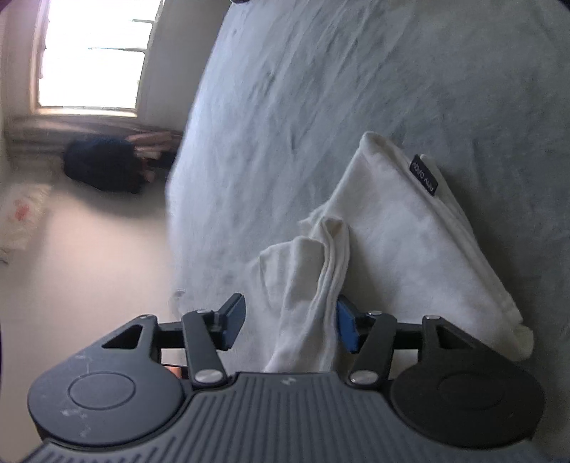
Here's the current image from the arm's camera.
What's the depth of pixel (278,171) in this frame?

31.9 cm

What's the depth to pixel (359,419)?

4.2 cm

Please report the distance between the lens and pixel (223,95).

63.9 cm

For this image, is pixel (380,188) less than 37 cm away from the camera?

yep

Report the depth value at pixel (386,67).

16.8 cm

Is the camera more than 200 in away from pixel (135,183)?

nope

